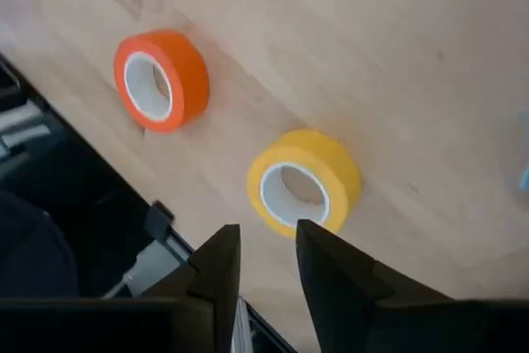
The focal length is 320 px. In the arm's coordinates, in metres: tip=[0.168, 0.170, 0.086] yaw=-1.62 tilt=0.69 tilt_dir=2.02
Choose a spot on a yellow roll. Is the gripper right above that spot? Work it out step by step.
Yellow roll: pixel (308, 152)
Going straight down, the gripper lands at: (355, 130)
Offset right in the image ≈ -0.016 m
Offset up in the image ≈ -0.007 m
Image right, in the arm's axes = (cos(yaw), sin(yaw)) = (cos(-1.62), sin(-1.62)) = (-0.049, -0.999)
Image up, in the arm's axes = (-sin(yaw), cos(yaw)) = (0.999, -0.049)
Move = offset right × image right + offset up × image up = -0.016 × (-0.049, -0.999) + (-0.007) × (0.999, -0.049) = (-0.006, 0.016) m
New position = tip + move = (0.168, 0.170) + (-0.006, 0.016) = (0.162, 0.186) m
Distance to move = √((-0.006)² + 0.016²) = 0.017 m
Lined up (within 0.02 m)? 0.017 < 0.02, so yes
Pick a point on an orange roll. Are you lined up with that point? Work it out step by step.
Orange roll: pixel (160, 49)
Going straight down, the gripper lands at: (355, 130)
Offset right in the image ≈ -0.111 m
Offset up in the image ≈ 0.028 m
Image right, in the arm's axes = (cos(yaw), sin(yaw)) = (cos(-1.62), sin(-1.62)) = (-0.049, -0.999)
Image up, in the arm's axes = (-sin(yaw), cos(yaw)) = (0.999, -0.049)
Move = offset right × image right + offset up × image up = -0.111 × (-0.049, -0.999) + 0.028 × (0.999, -0.049) = (0.033, 0.110) m
New position = tip + move = (0.168, 0.170) + (0.033, 0.110) = (0.201, 0.280) m
Distance to move = √(0.033² + 0.110²) = 0.115 m
Lined up (within 0.02 m)? 0.115 ≥ 0.02, so no
